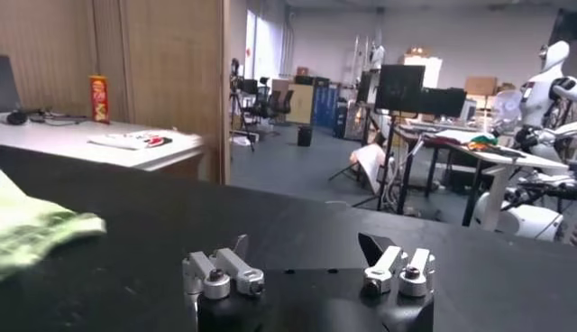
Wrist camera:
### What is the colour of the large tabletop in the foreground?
Black

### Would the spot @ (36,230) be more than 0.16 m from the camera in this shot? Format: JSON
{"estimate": true}

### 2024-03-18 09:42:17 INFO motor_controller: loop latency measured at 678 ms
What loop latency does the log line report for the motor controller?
678 ms

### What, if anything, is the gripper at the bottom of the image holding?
Nothing

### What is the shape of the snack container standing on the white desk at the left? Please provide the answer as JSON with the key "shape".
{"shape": "cylinder"}

